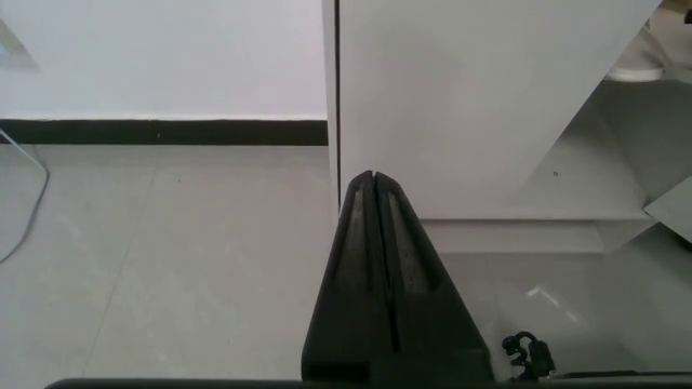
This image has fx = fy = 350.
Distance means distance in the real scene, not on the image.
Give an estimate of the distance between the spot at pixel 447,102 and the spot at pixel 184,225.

17.9 inches

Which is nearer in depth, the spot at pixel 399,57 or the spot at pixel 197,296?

The spot at pixel 399,57

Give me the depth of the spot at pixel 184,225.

22.3 inches

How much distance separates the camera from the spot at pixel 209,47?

19.6 inches

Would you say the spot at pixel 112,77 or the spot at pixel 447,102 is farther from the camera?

The spot at pixel 112,77

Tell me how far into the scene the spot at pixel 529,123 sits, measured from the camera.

12.2 inches

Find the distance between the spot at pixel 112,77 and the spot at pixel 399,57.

19.3 inches

